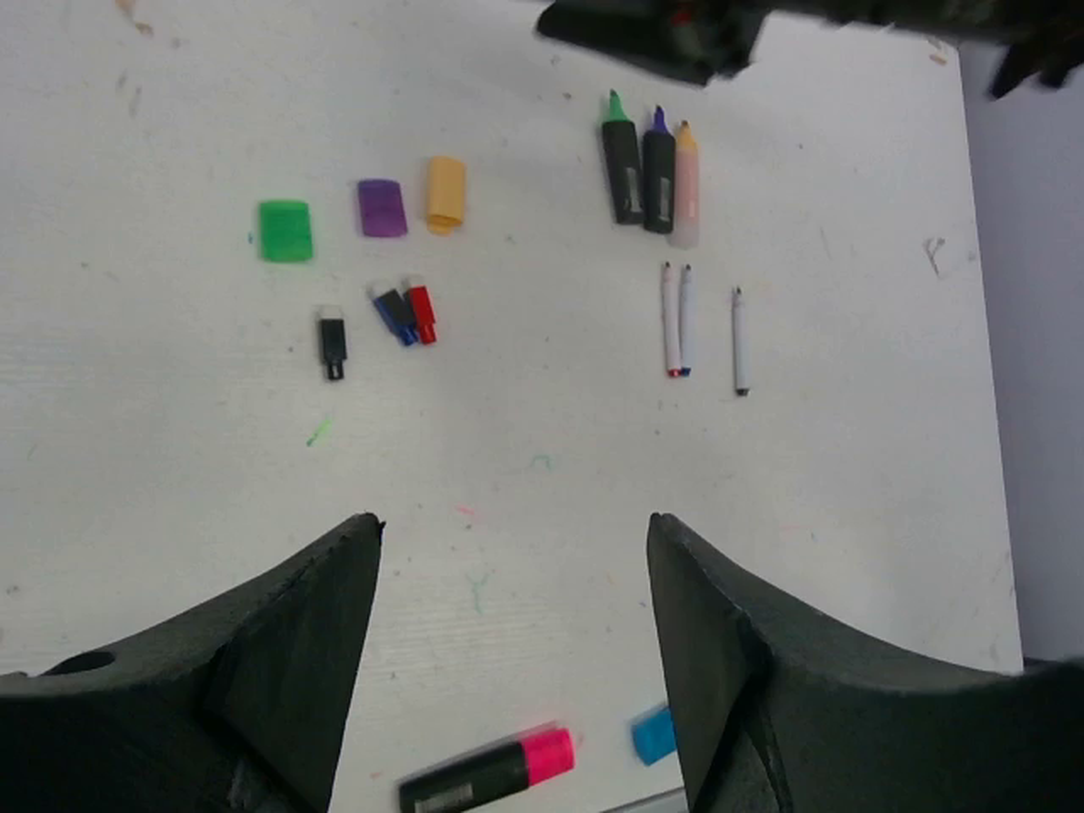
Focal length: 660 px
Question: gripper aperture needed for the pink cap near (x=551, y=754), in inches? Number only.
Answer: 1.2

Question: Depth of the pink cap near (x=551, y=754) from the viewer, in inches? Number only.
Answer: 15.7

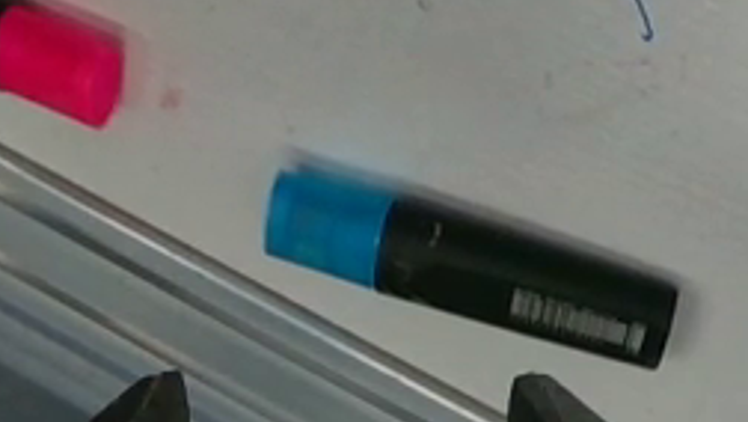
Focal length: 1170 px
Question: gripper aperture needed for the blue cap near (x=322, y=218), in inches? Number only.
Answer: 1.2

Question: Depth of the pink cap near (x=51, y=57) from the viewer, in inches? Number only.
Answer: 12.3

